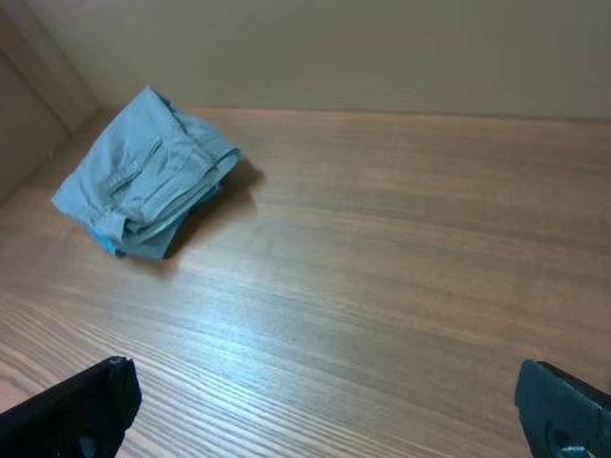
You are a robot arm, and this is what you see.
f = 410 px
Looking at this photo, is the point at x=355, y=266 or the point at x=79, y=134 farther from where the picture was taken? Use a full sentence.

Seen from the camera, of the point at x=355, y=266 and the point at x=79, y=134 the further one is the point at x=79, y=134.

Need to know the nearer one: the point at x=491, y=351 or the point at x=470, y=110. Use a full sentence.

Of the point at x=491, y=351 and the point at x=470, y=110, the camera is closer to the point at x=491, y=351.

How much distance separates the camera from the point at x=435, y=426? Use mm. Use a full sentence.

The range from the camera to the point at x=435, y=426 is 403 millimeters.

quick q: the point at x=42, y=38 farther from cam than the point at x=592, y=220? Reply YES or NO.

YES

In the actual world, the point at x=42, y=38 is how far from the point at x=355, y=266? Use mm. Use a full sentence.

The actual distance between the point at x=42, y=38 and the point at x=355, y=266 is close to 863 millimeters.

